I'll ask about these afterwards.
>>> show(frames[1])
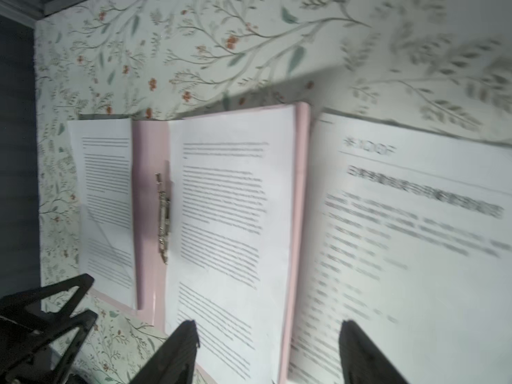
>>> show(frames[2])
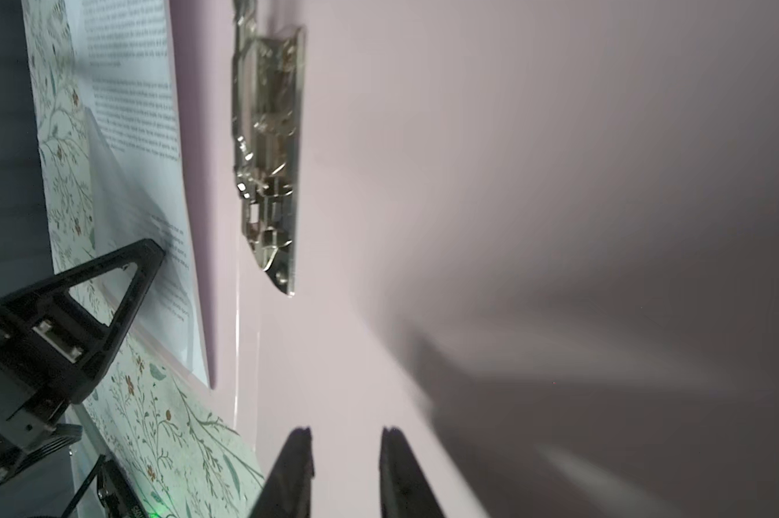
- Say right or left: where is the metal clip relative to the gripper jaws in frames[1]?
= left
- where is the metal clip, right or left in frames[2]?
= left
